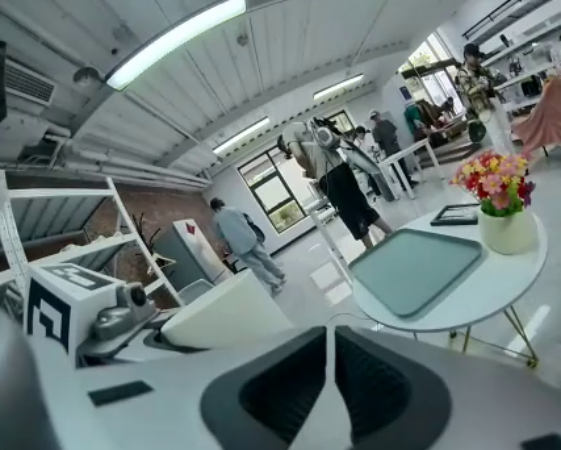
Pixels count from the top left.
Looking at the grey-green tray at (414,270) and the flower pot at (503,223), what sits nearer the lens is the flower pot.
Relative to the camera, the point at (296,238) sits at a depth of 4.68 m.
The round white table at (498,280) has a depth from the camera of 0.20 m.
In camera coordinates, the point at (392,241) has a depth of 0.57 m.
The distance from the camera to the point at (230,158) is 4.65 m.
Subtracting the depth of the point at (255,62) from that of the point at (151,151) gives 0.67 m.
The point at (446,190) sits 2.14 m from the camera.
Taking depth into account, the round white table at (498,280) and the flower pot at (503,223) are 0.10 m apart.
